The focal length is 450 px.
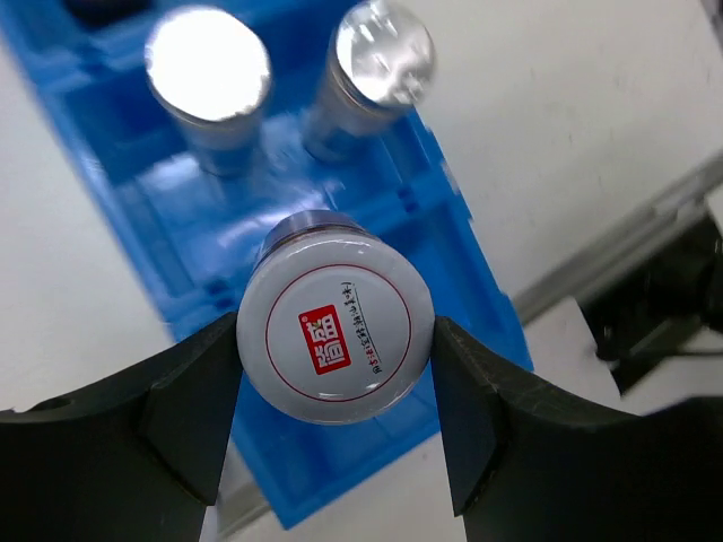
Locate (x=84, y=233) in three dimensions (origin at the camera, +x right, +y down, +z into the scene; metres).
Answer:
(-0.211, -0.033, 0.345)

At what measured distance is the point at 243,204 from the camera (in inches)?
14.61

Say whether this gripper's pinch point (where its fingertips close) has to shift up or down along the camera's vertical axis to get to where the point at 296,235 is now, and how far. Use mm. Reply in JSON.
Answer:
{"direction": "up", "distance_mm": 29}

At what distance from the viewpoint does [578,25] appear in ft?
1.47

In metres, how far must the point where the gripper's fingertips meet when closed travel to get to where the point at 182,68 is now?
0.16

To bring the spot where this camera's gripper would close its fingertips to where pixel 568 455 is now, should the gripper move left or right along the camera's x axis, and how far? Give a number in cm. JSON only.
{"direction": "right", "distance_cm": 3.1}

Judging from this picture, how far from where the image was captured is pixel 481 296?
1.272 feet

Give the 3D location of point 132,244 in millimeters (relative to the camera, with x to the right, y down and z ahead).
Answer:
(-125, -18, 251)

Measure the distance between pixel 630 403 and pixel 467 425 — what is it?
1.547 feet

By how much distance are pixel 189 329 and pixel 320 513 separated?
0.765ft

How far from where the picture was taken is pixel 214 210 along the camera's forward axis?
36.6cm

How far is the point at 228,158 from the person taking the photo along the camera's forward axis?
0.30m

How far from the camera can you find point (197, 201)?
1.187ft

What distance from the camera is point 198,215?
0.36 m

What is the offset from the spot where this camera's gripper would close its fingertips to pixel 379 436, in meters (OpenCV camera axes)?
(0.024, 0.097, 0.163)

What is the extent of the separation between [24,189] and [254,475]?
0.905ft

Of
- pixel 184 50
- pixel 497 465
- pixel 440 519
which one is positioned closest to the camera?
pixel 497 465

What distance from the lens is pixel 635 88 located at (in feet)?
1.53

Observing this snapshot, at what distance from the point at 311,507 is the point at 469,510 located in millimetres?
211

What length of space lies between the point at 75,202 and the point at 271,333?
11.68 inches

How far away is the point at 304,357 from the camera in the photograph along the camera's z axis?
133mm

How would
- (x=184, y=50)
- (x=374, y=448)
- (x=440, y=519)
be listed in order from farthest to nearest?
(x=440, y=519) → (x=374, y=448) → (x=184, y=50)

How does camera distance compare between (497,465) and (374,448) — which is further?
(374,448)

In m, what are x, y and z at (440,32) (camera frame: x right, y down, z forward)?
(0.082, -0.228, 0.412)

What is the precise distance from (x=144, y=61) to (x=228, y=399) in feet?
0.72

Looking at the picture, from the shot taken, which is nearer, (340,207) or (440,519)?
(340,207)

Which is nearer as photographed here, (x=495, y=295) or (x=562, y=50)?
(x=495, y=295)
